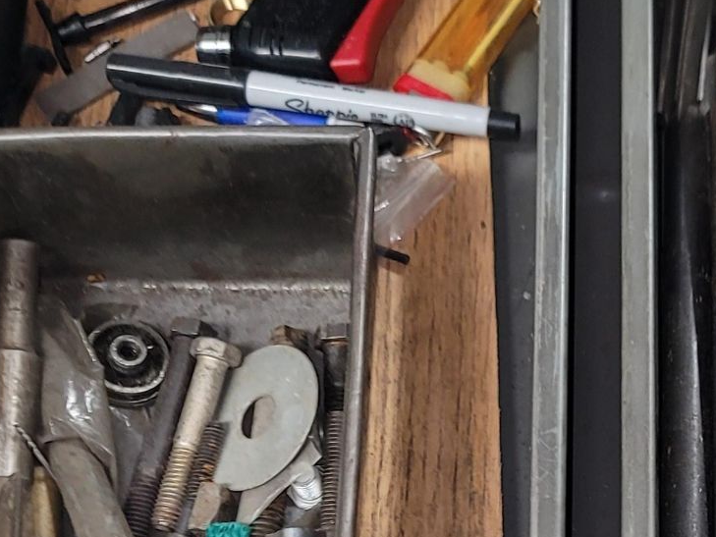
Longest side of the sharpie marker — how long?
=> 14.2cm
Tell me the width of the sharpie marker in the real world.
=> 1.0cm
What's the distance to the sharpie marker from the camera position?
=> 71.4cm
